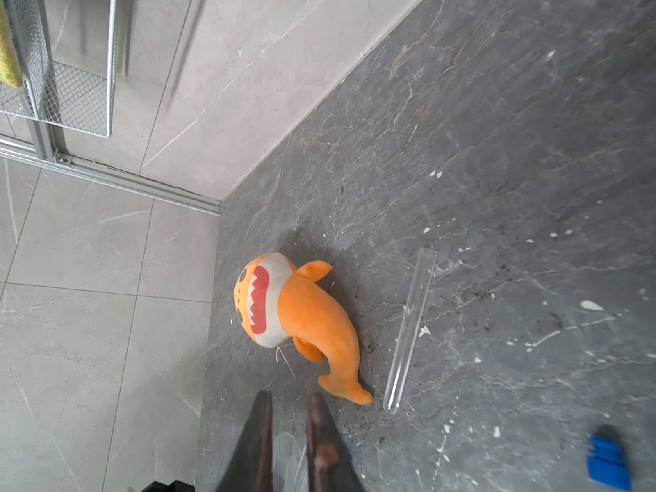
(1) What's the straight distance from the spot located at (607, 462) over to the spot at pixel (325, 310)? [inches] Leave out the unit.
Solution: 8.4
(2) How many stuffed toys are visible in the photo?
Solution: There is one stuffed toy visible.
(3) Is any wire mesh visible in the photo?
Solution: Yes, in the upper left.
(4) At what distance from the camera does the spot at pixel (563, 261) appear? [inches] Leave out the unit.
Solution: 8.1
(5) I want to know how far the spot located at (607, 462) is from the camera. [inches] Leave out the unit.
Solution: 6.7
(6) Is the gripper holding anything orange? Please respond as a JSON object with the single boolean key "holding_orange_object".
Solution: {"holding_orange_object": false}
